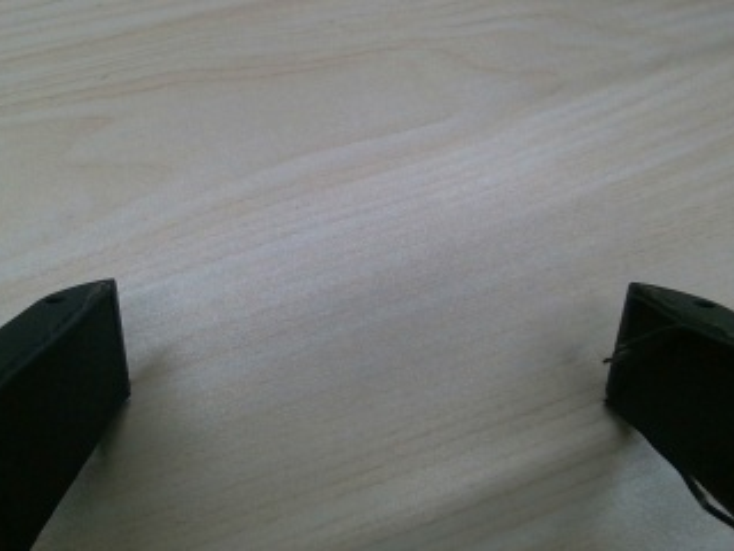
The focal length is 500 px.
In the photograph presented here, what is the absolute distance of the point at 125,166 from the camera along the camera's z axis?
0.388 ft

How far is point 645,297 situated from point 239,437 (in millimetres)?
73

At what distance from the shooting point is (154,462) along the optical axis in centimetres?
9.0

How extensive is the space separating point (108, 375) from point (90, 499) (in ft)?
0.091

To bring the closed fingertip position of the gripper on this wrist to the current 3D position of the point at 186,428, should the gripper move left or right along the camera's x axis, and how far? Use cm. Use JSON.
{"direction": "left", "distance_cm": 3.4}

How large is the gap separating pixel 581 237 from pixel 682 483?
0.173 feet

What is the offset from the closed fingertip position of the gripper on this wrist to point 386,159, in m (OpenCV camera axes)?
(0.005, -0.036, 0.011)

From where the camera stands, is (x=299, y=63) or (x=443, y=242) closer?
(x=443, y=242)

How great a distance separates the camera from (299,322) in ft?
0.343

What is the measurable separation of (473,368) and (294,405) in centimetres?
3.7

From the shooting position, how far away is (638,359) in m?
0.080

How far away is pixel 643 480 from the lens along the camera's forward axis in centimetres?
9.7

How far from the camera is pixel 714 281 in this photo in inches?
4.58

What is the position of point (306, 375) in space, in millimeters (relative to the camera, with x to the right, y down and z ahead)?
(-12, 20, 100)

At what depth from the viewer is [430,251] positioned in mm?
114

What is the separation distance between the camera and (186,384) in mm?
97

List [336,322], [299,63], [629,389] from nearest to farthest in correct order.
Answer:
[629,389] → [336,322] → [299,63]

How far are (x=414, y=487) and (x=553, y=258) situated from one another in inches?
2.33

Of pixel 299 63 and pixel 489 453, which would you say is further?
pixel 299 63

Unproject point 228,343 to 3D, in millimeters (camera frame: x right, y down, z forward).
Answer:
(-29, 14, 101)

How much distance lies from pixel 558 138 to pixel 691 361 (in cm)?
7.6

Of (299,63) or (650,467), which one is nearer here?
(650,467)

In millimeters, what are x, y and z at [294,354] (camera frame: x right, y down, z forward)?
(-15, 16, 101)

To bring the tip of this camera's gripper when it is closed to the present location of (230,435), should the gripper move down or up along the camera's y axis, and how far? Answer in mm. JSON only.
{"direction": "down", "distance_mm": 23}

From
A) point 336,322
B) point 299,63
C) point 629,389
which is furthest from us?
point 299,63

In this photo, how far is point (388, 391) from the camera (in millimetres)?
100

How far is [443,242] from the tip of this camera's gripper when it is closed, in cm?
2.3
